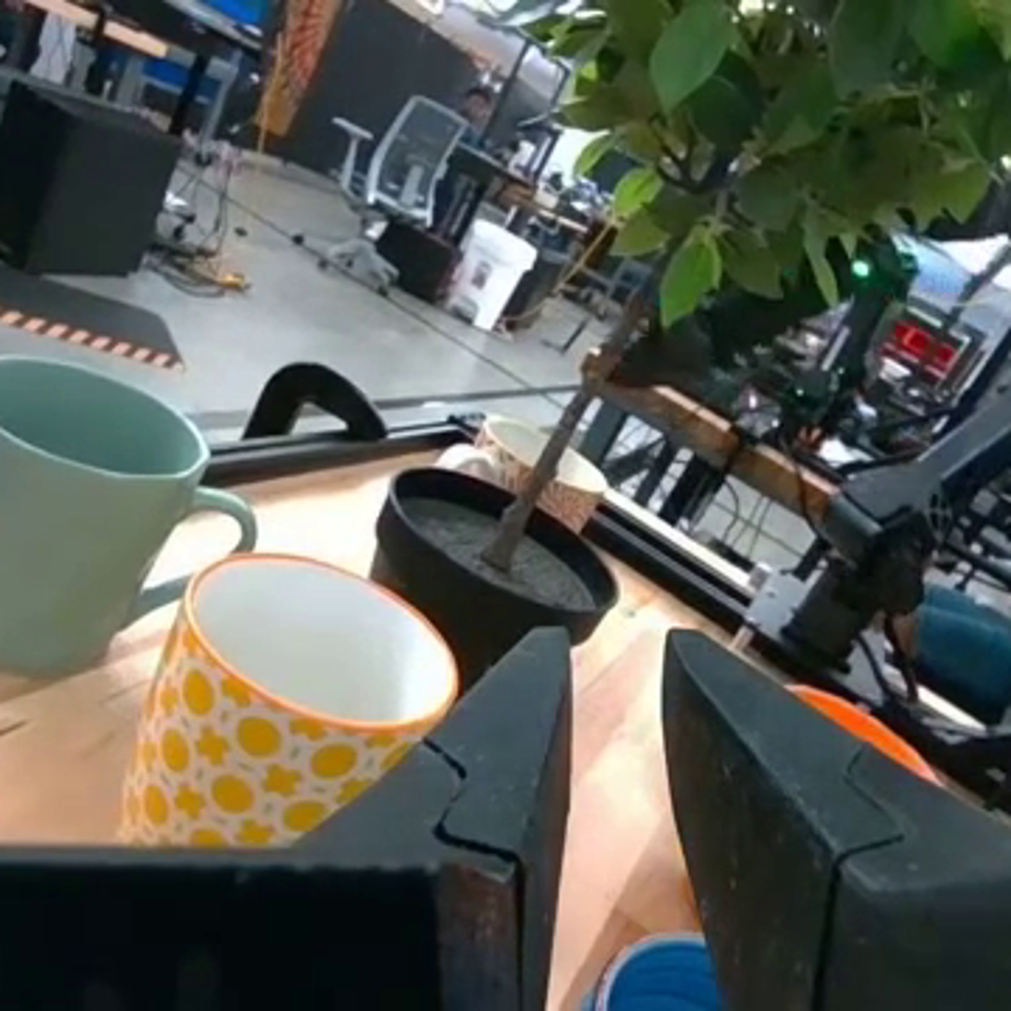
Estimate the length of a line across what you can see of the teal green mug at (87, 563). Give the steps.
Actual size ≈ 11.6 cm
Edge pixels: (72, 669), (115, 380)
Size in the image = √((115 − 72)² + (669 − 380)²) = 292 px
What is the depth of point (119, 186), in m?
3.218
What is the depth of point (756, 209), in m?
0.342
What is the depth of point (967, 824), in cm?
6.2
